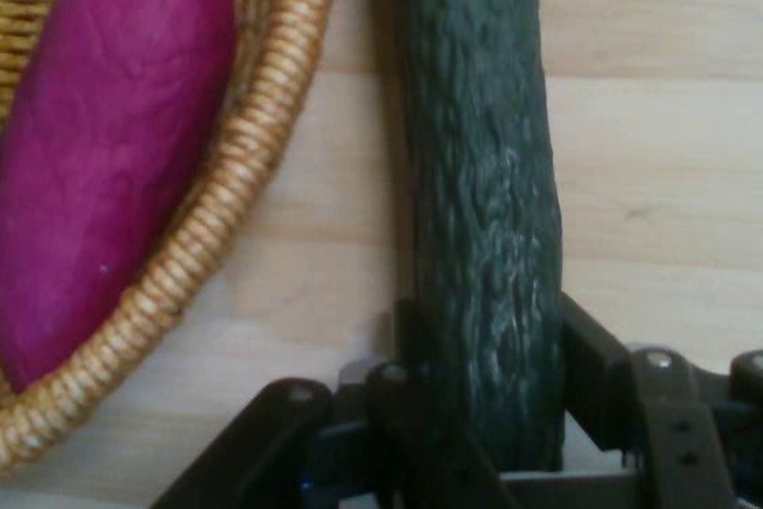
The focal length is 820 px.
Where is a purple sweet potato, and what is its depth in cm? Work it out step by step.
Location: (105, 152)
Edges: (10, 114), (185, 189)
Apparent size = √((185 - 10)² + (189 - 114)²) = 190 px
Physical size ≈ 4.3 cm
Distance = focal length × physical size / apparent size = 820 × 4.3 / 190 = 18.6 cm
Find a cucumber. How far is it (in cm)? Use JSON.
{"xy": [479, 152], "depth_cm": 16.7}
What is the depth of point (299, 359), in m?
0.21
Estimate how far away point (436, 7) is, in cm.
17.4
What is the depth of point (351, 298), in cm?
21.4
